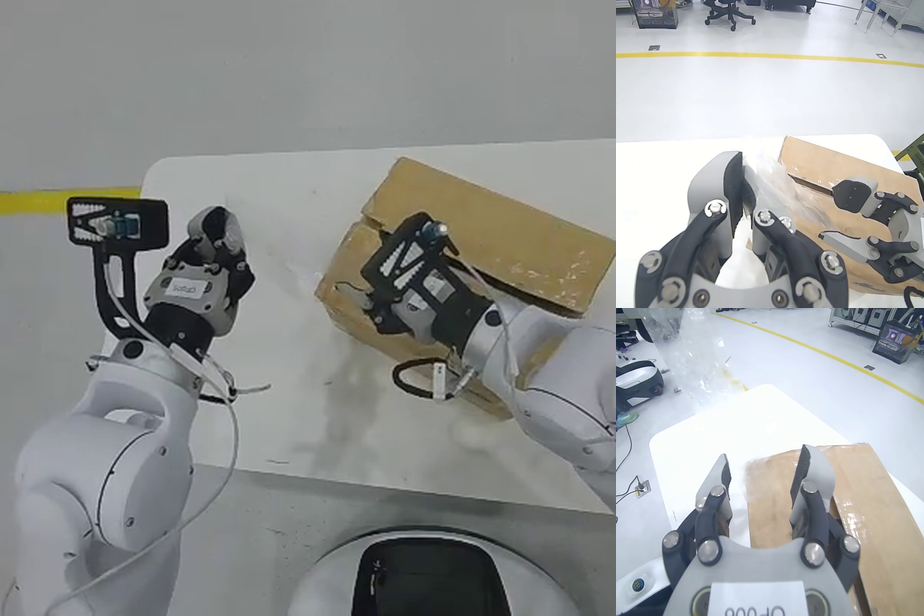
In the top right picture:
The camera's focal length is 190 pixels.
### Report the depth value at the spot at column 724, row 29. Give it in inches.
It's about 97.2 in away.

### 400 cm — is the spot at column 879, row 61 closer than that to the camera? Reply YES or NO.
YES

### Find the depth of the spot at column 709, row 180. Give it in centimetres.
About 10.4 cm.

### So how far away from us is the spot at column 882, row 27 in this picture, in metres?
The camera is 3.616 m from the spot at column 882, row 27.

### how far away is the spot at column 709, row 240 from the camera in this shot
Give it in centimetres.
The spot at column 709, row 240 sits about 8.1 cm away.

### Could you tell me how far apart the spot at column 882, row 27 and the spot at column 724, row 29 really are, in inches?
Around 115.2 in, point to point.

